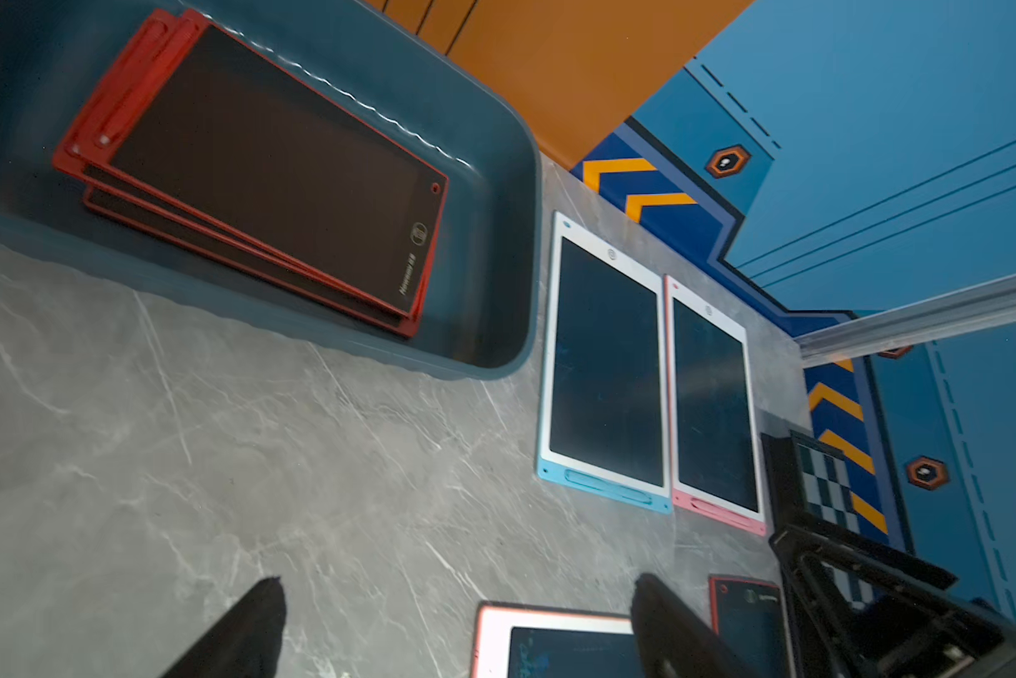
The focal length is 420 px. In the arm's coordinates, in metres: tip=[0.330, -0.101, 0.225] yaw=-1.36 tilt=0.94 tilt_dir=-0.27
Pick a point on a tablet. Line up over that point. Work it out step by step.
Tablet: pixel (604, 405)
Spot straight below the gripper: (283, 546)
Offset right in the picture ~ 0.301 m
Offset up in the picture ~ 0.118 m
Picture right, in the arm's axes = (cos(yaw), sin(yaw)) = (cos(-1.36), sin(-1.36)) = (0.209, -0.978)
Picture up, in the arm's axes = (-sin(yaw), cos(yaw)) = (0.978, 0.209)
Move = offset right * picture right + offset up * picture up = 0.301 * (0.209, -0.978) + 0.118 * (0.978, 0.209) = (0.178, -0.270) m
New position = tip + move = (0.330, -0.101) + (0.178, -0.270) = (0.508, -0.371) m
Distance to move = sqrt(0.178**2 + (-0.270)**2) = 0.323 m
Lined up before the move (within 0.02 m)? 0.323 >= 0.02, so no
